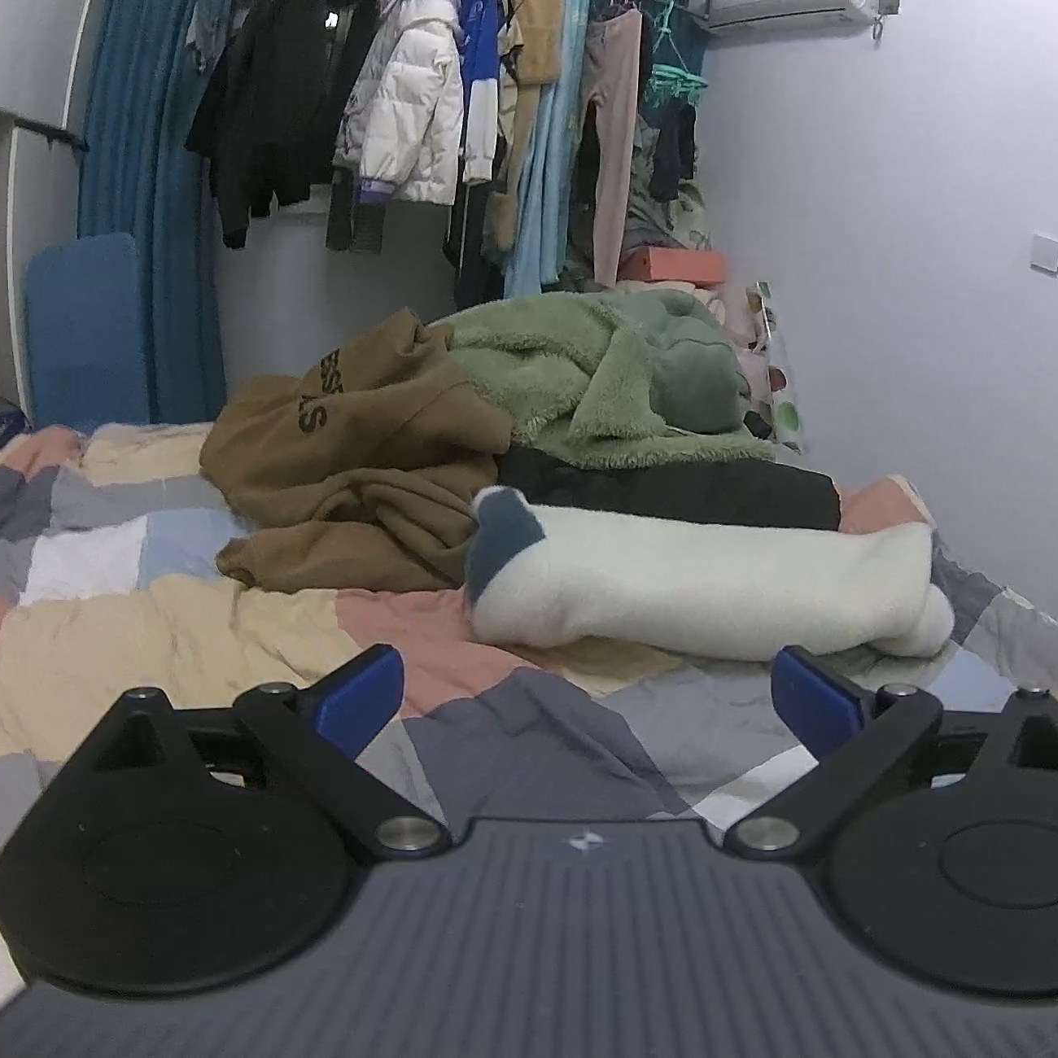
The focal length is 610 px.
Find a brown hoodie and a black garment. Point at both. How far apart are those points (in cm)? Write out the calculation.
Brown hoodie: pixel (347, 481), depth ≈ 67.6 cm
Black garment: pixel (673, 489), depth ≈ 77.0 cm
Offset across the image ≈ 39.3 cm
Depth offset = 77.0 - 67.6 = 9.4 cm
Total distance = sqrt(offset across the image^2 + depth offset^2) = sqrt(39.3^2 + 9.4^2) = 40.4 cm
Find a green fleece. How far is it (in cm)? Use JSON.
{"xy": [608, 383], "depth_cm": 85.8}
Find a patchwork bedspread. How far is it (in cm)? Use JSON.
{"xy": [143, 619], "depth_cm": 49.6}
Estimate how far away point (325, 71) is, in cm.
117.5
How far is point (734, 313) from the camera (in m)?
2.447
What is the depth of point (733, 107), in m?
2.118
